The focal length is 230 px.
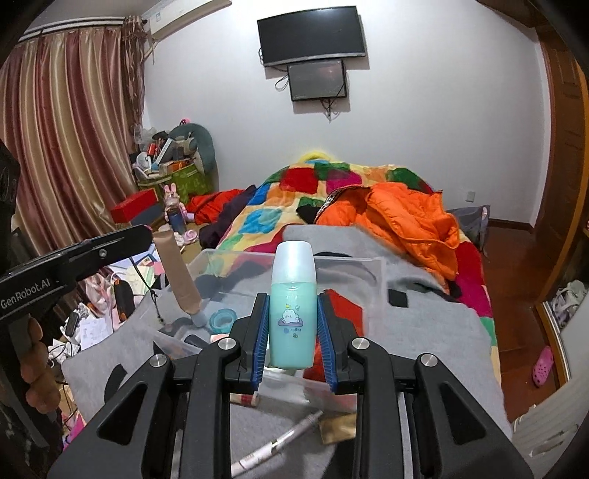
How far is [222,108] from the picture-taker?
1.582m

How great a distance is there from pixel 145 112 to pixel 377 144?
7.210 feet

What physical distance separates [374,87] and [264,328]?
1.713 metres

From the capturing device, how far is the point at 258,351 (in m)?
0.078

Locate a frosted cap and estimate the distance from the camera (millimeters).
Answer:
[294, 263], 122 millimeters

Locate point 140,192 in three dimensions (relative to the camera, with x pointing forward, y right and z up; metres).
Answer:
(1.136, -0.901, 0.312)

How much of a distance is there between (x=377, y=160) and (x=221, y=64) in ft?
4.851

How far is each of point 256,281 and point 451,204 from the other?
6.187ft

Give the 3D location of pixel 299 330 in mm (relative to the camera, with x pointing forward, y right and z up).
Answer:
(105, 5, -41)

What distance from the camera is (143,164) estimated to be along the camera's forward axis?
165.3 cm

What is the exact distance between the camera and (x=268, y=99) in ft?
4.854

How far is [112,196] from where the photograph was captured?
1.447 metres

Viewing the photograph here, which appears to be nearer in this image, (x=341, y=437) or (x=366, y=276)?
(x=341, y=437)

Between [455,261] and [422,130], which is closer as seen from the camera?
[455,261]

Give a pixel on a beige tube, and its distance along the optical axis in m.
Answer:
[176, 272], 0.252 m

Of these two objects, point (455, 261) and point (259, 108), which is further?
point (259, 108)

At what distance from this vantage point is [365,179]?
0.830m

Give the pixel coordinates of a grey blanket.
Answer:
[423,324]

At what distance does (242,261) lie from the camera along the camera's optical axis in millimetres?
314

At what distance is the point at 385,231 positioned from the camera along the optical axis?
1.543 feet
